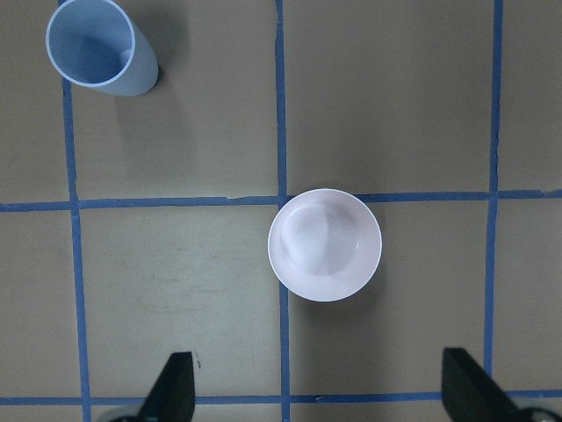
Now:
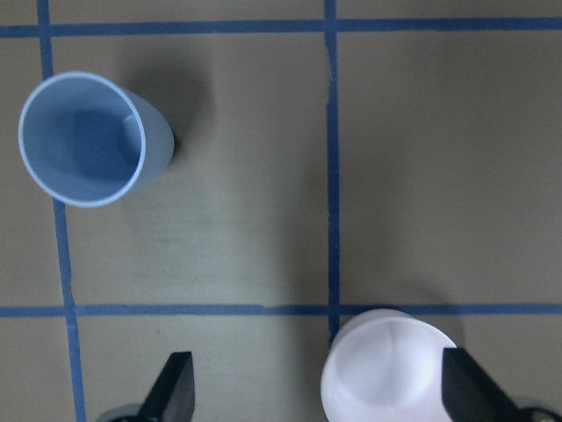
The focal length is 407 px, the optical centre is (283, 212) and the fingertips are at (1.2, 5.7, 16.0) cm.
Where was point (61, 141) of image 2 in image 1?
[73, 54]
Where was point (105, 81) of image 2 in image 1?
[110, 2]
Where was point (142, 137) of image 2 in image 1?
[133, 43]
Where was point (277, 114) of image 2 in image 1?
[237, 49]
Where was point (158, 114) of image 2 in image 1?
[147, 42]
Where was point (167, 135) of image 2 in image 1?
[152, 58]
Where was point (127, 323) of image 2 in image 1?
[119, 213]
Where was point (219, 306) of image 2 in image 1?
[192, 198]
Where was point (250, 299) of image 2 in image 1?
[217, 192]
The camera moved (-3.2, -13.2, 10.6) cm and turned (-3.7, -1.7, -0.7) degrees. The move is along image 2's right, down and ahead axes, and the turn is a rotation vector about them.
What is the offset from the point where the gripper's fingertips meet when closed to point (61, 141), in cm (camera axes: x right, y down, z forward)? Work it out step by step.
Same point in image 1: (73, 54)
Lens distortion: small
With the camera's turn undone = (73, 54) rotated by (3.7, 1.7, 0.7) degrees = (85, 23)
Disparity in y = 23 - 141 = -118 px
Pixels from centre = 23 - 212 = -189 px
Depth = (focal length · move down - pixels from centre · move ahead) / disparity = (407 · (-13.2) - (-189) · 10.6) / (-118) = (-5372.4 - (-2003.4)) / (-118) = -3369 / (-118) = 28.6 cm
Right of the camera = (x - centre x) · depth / focal length = (61 - 283) · 28.6 / 407 = -15.6 cm
Down from the camera = (y - centre y) · depth / focal length = (141 - 212) · 28.6 / 407 = -5.0 cm
Offset = (right, down, depth) - fingertips = (-15.6, -5.0, 28.6) - (1.2, 5.7, 16.0) = (-16.8, -10.7, 12.6) cm
Between the fingers? no
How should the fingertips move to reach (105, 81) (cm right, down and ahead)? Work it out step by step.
Same point in image 1: (110, 2)
Lens distortion: small
With the camera's turn undone = (110, 2) rotated by (3.7, 1.7, 0.7) degrees = (121, -32)
Disparity in y = -32 - 81 = -113 px
Pixels from centre = -32 - 212 = -244 px
Depth = (focal length · move down - pixels from centre · move ahead) / disparity = (407 · (-13.2) - (-244) · 10.6) / (-113) = (-5372.4 - (-2586.4)) / (-113) = -2786 / (-113) = 24.7 cm
Right of the camera = (x - centre x) · depth / focal length = (105 - 283) · 24.7 / 407 = -10.8 cm
Down from the camera = (y - centre y) · depth / focal length = (81 - 212) · 24.7 / 407 = -8.0 cm
Offset = (right, down, depth) - fingertips = (-10.8, -8.0, 24.7) - (1.2, 5.7, 16.0) = (-12.0, -13.7, 8.7) cm
Between the fingers? no
